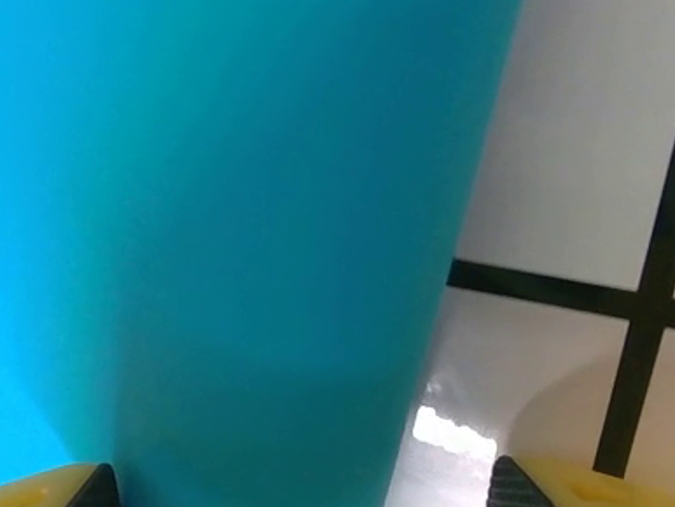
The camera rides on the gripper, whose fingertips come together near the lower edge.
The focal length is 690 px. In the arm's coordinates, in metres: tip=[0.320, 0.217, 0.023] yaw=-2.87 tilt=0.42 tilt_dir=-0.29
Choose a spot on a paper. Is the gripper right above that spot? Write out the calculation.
Paper: pixel (236, 165)
Where the gripper would land: (316, 474)
Error right in the picture ≈ -0.009 m
Error up in the picture ≈ 0.044 m
Picture right, in the arm's axes = (cos(yaw), sin(yaw)) = (cos(-2.87), sin(-2.87)) = (-0.963, -0.268)
Picture up, in the arm's axes = (-sin(yaw), cos(yaw)) = (0.268, -0.963)
Move = error right · picture right + error up · picture up = -0.009 · (-0.963, -0.268) + 0.044 · (0.268, -0.963) = (0.020, -0.040) m
Target = tip + move = (0.320, 0.217) + (0.020, -0.040) = (0.340, 0.177) m
Length of the move = √(0.020² + (-0.040)²) = 0.045 m
Lined up (within 0.02 m)? 0.045 ≥ 0.02, so no
